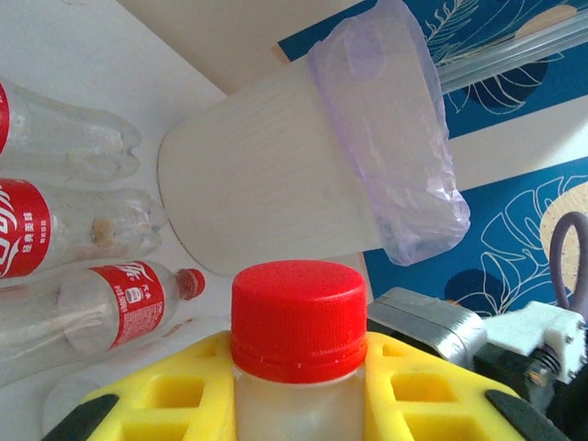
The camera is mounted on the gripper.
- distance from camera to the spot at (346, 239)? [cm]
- 36.9 cm
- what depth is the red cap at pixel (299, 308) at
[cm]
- 6.7 cm
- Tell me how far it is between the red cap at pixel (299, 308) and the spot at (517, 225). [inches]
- 28.4 in
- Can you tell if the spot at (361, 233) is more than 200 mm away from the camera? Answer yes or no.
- yes
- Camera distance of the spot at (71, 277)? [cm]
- 24.1 cm
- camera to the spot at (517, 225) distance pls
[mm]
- 659 mm
